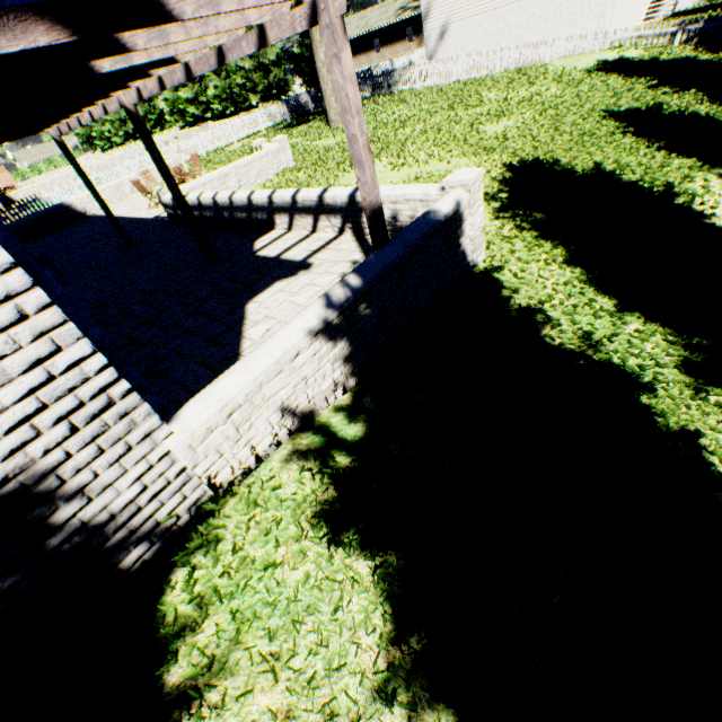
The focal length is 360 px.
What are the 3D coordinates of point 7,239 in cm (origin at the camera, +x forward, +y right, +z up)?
(219, -214, 74)

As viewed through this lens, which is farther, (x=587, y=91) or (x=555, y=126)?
(x=587, y=91)

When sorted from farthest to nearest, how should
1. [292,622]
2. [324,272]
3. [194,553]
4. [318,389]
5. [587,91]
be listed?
[587,91], [324,272], [318,389], [194,553], [292,622]

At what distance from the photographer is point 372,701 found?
89.4 inches

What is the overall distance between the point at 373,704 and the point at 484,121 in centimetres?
1530

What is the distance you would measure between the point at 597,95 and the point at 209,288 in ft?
47.8

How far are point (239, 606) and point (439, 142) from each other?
523 inches

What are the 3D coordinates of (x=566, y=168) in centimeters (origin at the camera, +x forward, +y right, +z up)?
(879, 501, 468)

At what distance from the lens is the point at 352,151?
3.81 metres

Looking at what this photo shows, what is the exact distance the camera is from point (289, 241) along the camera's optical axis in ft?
25.1

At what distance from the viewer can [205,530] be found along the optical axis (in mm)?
2889

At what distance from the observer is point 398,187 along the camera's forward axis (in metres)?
5.85

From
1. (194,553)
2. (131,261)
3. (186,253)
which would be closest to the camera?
(194,553)

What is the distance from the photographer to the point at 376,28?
43.8 meters

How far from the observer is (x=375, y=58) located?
47.2m

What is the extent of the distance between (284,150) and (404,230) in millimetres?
11721

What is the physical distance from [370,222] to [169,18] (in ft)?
8.04

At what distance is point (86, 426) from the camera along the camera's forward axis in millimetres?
2291

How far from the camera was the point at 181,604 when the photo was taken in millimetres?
2574

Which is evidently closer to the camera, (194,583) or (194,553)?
(194,583)

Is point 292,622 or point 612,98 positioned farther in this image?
point 612,98

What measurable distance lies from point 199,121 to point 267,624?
52.3m

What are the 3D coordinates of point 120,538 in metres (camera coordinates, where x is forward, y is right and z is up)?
(2.65, -1.77, -1.30)
